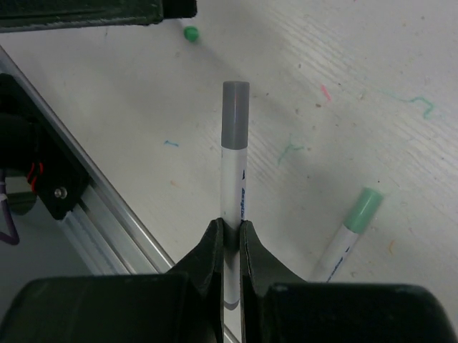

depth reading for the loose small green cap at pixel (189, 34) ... 24 cm
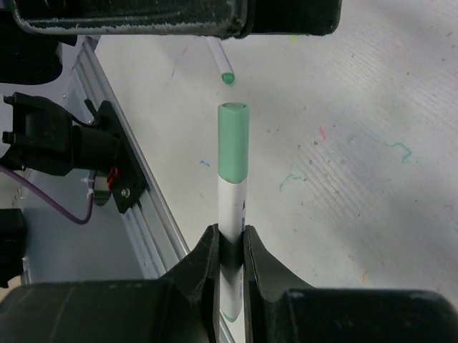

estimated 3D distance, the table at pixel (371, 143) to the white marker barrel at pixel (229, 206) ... 14 cm
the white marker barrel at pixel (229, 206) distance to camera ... 12 cm
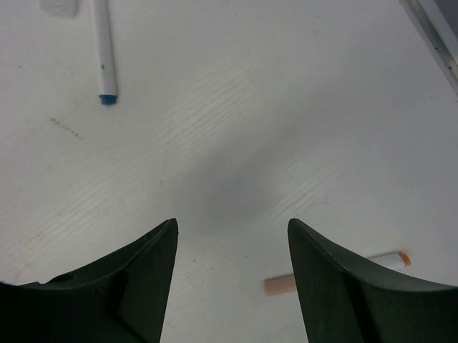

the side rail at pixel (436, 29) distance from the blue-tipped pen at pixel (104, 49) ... 25 cm
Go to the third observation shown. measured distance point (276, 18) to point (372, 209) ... 17 cm
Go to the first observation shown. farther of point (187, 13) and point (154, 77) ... Point (154, 77)
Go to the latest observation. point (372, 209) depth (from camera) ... 23 cm
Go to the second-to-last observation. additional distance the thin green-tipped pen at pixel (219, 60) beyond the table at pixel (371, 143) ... 11 cm
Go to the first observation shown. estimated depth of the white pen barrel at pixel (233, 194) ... 14 cm
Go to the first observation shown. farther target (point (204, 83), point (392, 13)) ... Point (204, 83)
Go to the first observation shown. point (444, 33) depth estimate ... 17 cm
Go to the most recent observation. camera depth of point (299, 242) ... 12 cm
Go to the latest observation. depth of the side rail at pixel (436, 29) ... 21 cm
